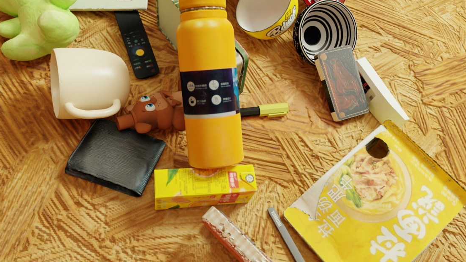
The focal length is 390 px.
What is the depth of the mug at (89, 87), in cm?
54.9
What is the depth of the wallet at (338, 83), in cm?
67.4
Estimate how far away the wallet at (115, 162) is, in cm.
54.5
